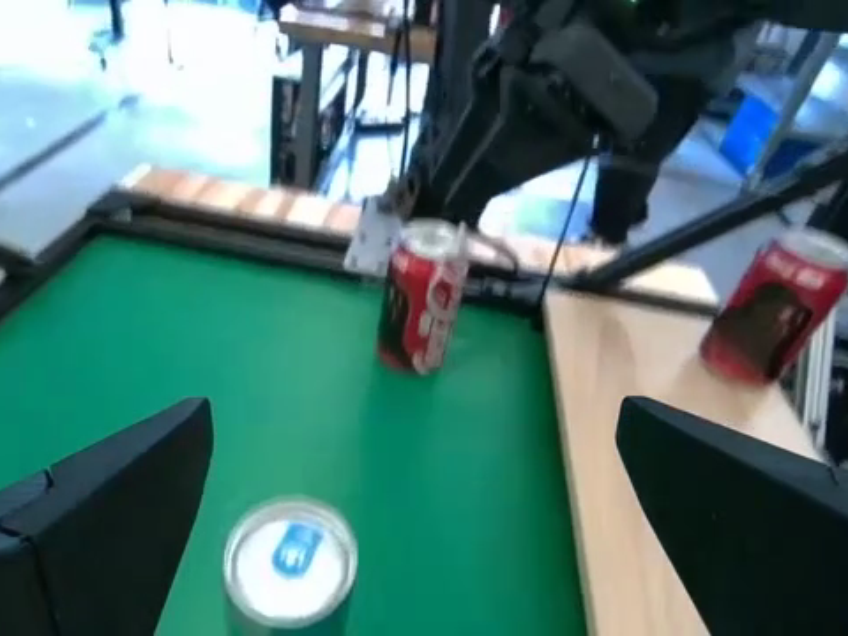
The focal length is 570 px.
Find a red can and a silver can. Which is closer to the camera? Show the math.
Red can: at (792, 288), depth ~ 43.2 cm
Silver can: at (290, 548), depth ~ 22.5 cm
Depths: 22.5 < 43.2
Answer: silver can
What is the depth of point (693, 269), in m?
0.724
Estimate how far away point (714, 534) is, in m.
0.082
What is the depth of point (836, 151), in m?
0.478
